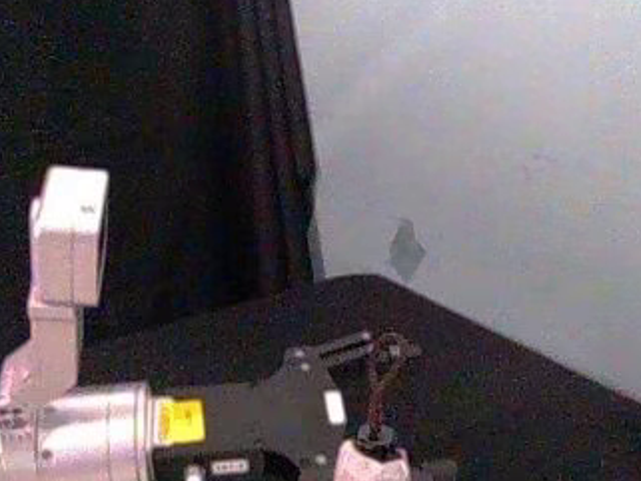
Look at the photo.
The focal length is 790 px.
**Question:** Is the camera more than 200 centimetres away from the point at (312, 126)?
**Answer:** nope

**Question:** So how far away from us is the point at (420, 110) in this picture?
**Answer:** The distance from the camera to the point at (420, 110) is 79.8 centimetres.

**Question:** Let me know whether the point at (414, 376) is farther from the camera than 46 centimetres.
**Answer:** yep

**Question:** Can you tell if the point at (188, 216) is more than 200 centimetres away from the camera?
**Answer:** nope

**Question:** Does the point at (228, 344) appear deeper in the image than the point at (550, 222)?
**Answer:** yep

